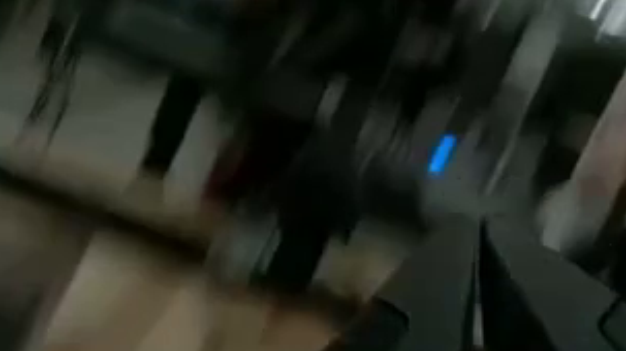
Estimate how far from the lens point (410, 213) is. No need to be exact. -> 1035 mm
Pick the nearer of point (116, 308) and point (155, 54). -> point (116, 308)
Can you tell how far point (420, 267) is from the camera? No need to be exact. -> 84 mm
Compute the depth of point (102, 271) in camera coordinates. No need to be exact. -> 631 mm
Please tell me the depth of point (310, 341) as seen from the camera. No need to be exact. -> 641 mm
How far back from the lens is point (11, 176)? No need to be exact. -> 705 mm
